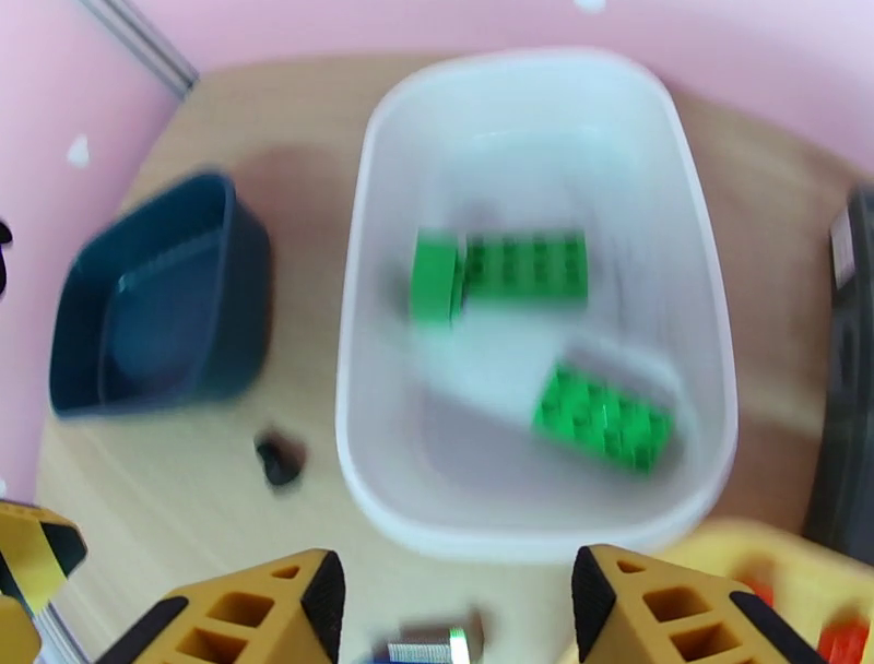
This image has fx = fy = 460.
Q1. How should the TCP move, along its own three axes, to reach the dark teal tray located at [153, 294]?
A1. left 10.3 in; down 1.2 in; forward 10.3 in

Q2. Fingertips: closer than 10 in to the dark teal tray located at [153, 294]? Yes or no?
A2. no

